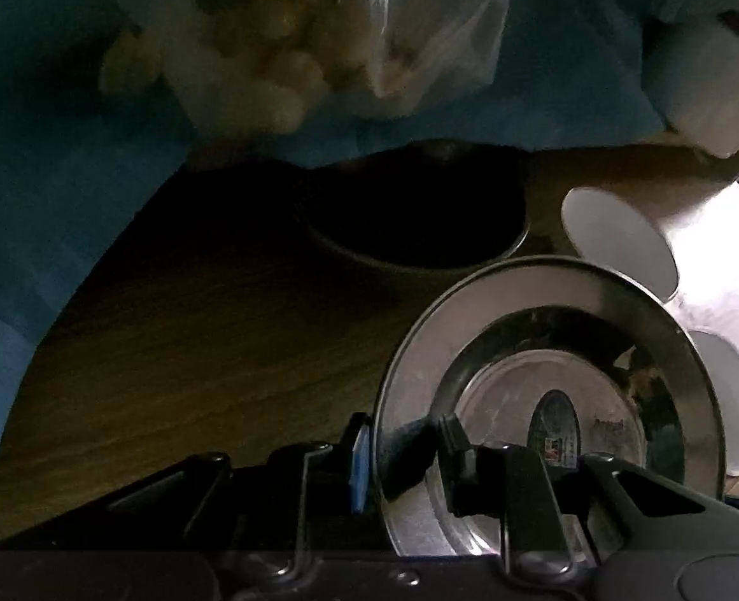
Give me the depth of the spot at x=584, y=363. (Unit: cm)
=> Somewhere near 18.1 cm.
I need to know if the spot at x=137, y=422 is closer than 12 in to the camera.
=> Yep.
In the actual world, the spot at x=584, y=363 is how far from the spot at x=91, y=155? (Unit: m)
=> Best guess: 0.216 m.
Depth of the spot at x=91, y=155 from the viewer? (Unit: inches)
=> The depth is 6.2 in.
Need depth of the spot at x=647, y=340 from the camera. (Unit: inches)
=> Roughly 6.9 in.
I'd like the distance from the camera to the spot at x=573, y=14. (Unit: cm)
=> It's about 22.8 cm away.
